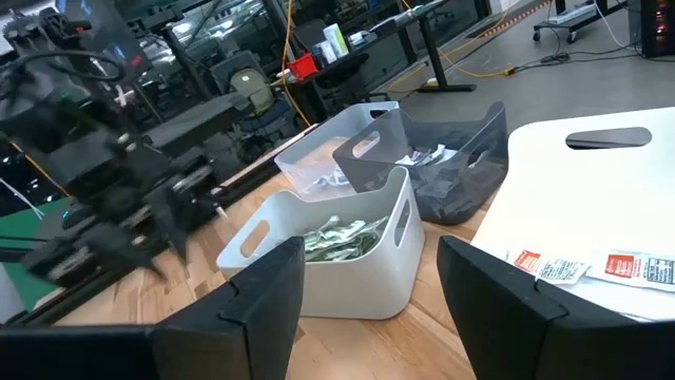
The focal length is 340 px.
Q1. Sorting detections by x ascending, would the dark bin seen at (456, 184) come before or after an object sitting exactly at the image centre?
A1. after

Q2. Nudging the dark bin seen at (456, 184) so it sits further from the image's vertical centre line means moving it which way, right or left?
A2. right

